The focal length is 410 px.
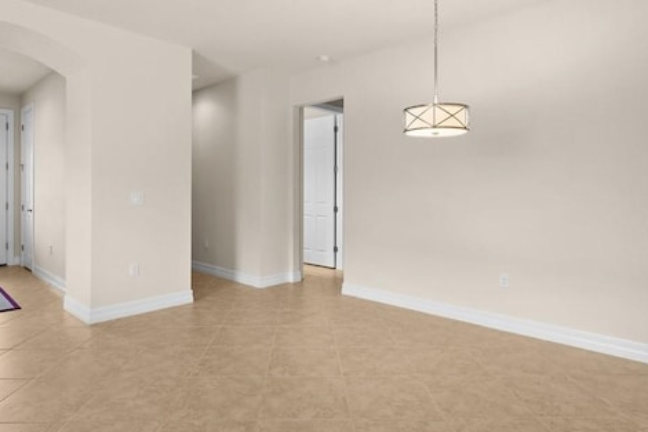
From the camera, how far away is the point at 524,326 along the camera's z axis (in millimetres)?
3692

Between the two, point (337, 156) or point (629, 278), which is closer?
point (629, 278)

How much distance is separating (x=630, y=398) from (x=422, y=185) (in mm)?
2347

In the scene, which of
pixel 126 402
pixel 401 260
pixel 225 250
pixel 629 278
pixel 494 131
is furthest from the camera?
pixel 225 250

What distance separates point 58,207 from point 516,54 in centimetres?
545

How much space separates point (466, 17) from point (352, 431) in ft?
11.2

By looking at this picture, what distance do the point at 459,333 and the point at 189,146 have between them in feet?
10.9

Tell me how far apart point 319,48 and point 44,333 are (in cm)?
380

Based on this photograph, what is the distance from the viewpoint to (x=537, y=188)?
140 inches

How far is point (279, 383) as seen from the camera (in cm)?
273

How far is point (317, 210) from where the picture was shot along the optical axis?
7.03 metres

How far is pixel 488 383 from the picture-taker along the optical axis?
2795 mm

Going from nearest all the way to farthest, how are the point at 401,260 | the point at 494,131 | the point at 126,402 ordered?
the point at 126,402, the point at 494,131, the point at 401,260

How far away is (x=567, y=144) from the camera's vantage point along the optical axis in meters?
3.38

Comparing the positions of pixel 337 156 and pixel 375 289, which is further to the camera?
pixel 337 156

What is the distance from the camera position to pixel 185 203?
447 centimetres

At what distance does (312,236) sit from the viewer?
7.15 metres

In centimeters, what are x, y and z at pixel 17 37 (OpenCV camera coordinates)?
(-265, -154, 339)

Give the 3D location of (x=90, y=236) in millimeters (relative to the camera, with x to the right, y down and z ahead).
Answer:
(-2186, 187, 3786)

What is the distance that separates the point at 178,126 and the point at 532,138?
346 centimetres

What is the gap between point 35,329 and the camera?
3.63 metres

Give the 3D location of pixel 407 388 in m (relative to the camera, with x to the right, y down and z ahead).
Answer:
(0.52, 1.09, 2.69)

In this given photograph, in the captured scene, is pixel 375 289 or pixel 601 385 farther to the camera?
pixel 375 289
